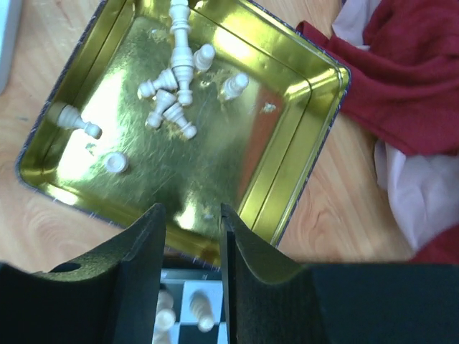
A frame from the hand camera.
### How far is the gold tin at 242,166 displaced sideways from the gripper fingers?
right 3.7 cm

### How much reach is still needed along the approach axis to get level with the gold tin at 242,166?
8.7 cm

